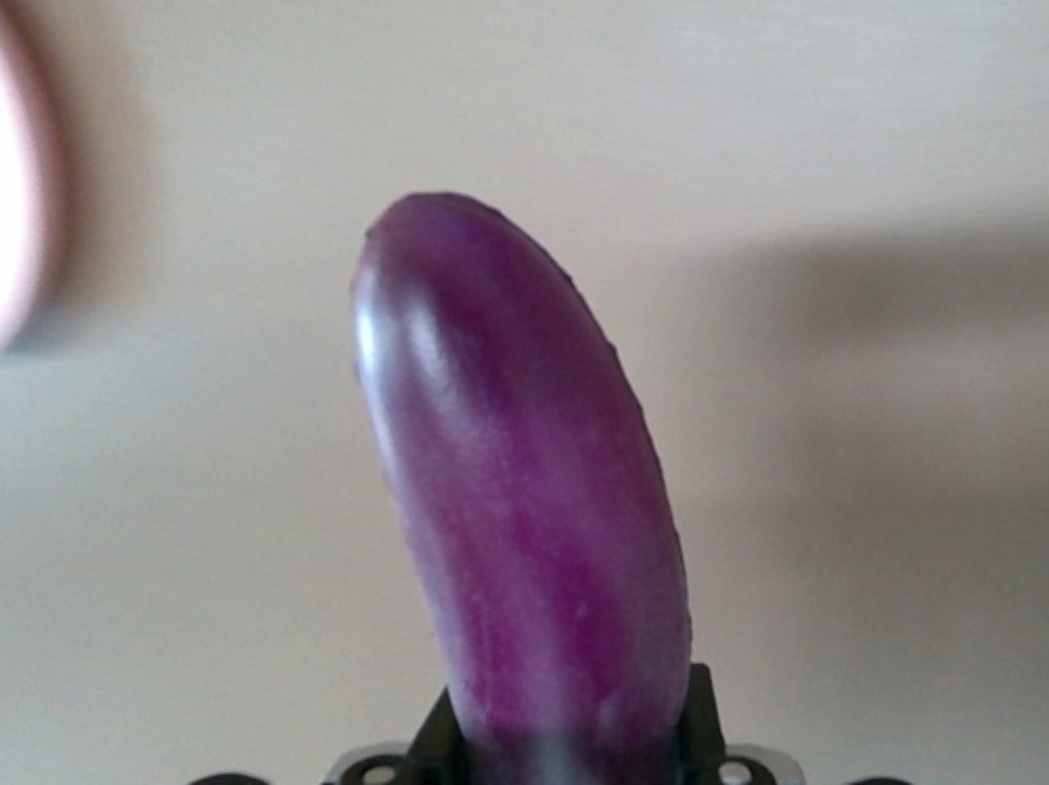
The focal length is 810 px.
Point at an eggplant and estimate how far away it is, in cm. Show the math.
Position in the image: (514, 444)
Edge pixels: (418, 569), (670, 514)
Apparent size = sqrt((670 - 418)^2 + (569 - 514)^2) = 258 px
True size ≈ 3.9 cm
Depth = focal length * true size / apparent size = 810 * 3.9 / 258 = 12.2 cm
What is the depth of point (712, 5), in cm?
22.8
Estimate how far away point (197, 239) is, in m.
0.31
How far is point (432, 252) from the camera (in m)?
0.11
